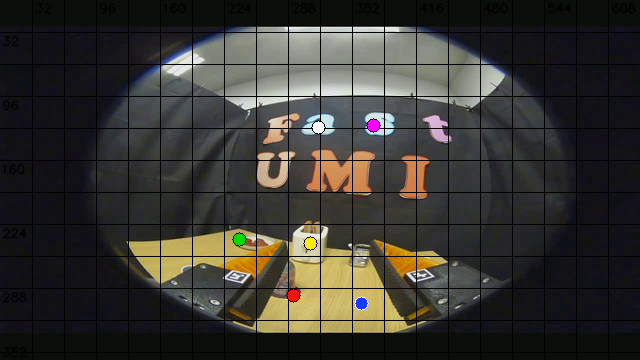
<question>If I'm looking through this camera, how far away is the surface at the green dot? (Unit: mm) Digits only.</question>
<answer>793</answer>
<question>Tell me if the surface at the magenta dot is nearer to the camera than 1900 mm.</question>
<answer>yep</answer>
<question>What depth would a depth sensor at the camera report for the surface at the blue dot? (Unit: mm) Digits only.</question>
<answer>340</answer>
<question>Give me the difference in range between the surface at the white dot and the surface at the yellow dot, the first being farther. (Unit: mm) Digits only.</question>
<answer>410</answer>
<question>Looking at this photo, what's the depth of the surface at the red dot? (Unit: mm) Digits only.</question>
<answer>372</answer>
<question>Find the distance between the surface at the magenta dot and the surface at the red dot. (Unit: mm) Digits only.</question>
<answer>1054</answer>
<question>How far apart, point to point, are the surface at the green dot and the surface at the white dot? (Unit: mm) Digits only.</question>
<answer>932</answer>
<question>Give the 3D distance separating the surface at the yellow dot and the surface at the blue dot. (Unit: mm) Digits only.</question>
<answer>342</answer>
